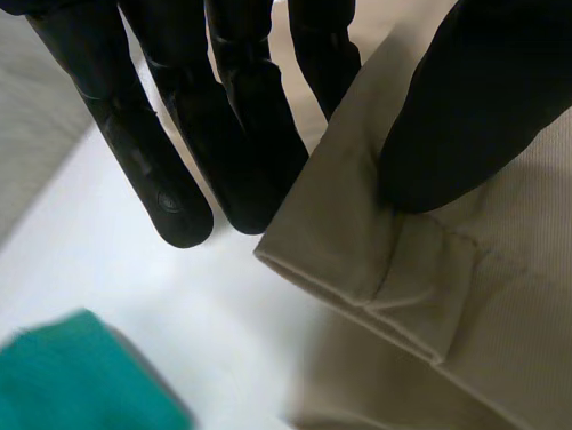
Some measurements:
1. is the camera less than 36 cm away from pixel (63, 237)
Write 1 for yes and 0 for no.
0
2. How much farther off is pixel (179, 271) than pixel (225, 387)? Use a full sentence.
Pixel (179, 271) sits deeper in the scene than pixel (225, 387), by 8.2 cm.
3. is the camera less than 16 cm away from pixel (130, 352)
Write 1 for yes and 0 for no.
0
4. What's the depth to pixel (262, 417)? Use a full sentence.
Measured from the camera, pixel (262, 417) is 20.9 cm away.
5. How far off is pixel (87, 264) from pixel (354, 333)? Use a full sentence.
Pixel (354, 333) and pixel (87, 264) sit about 29.6 cm from each other.
6. Looking at this photo, is pixel (87, 264) or pixel (354, 333) farther from where the picture was taken? Use a full sentence.
Between pixel (87, 264) and pixel (354, 333), the one lying at greater depth is pixel (87, 264).
